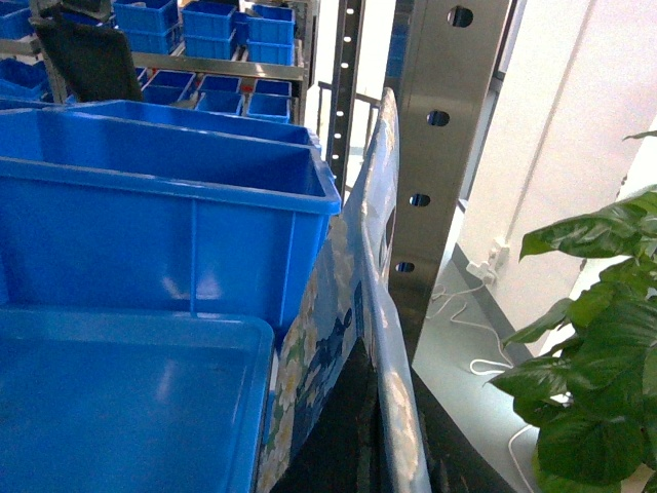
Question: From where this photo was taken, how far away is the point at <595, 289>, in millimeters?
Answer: 879 millimeters.

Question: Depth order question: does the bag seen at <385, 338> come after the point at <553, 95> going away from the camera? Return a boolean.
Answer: False

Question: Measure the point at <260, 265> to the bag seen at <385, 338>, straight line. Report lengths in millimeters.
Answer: I get 367 millimeters.

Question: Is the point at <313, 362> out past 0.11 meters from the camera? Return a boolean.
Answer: True

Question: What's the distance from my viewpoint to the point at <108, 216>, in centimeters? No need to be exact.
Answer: Somewhere near 40 centimeters.

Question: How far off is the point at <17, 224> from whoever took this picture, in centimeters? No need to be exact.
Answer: I'd estimate 40 centimeters.

